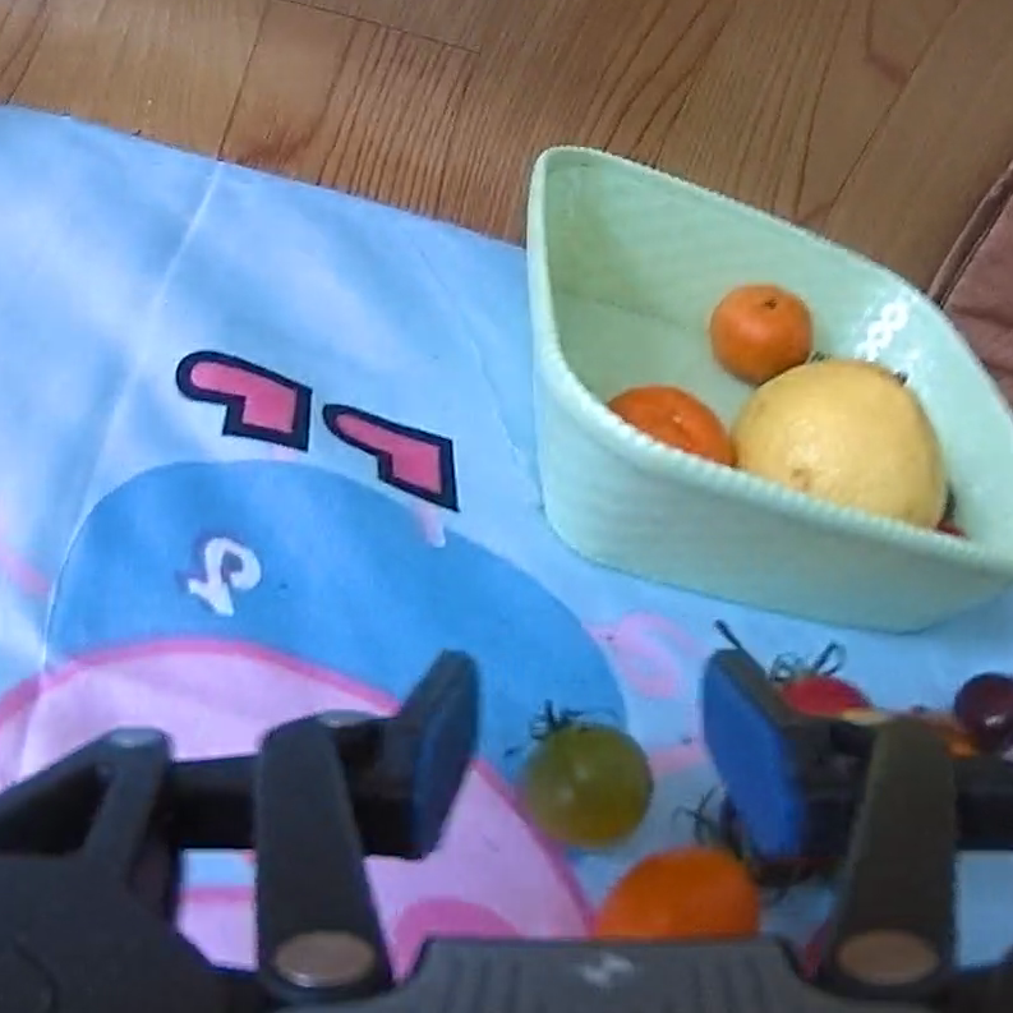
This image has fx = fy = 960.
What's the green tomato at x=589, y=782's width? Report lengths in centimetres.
Probably around 2.7cm.

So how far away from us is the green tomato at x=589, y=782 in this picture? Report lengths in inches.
I'd say 7.0in.

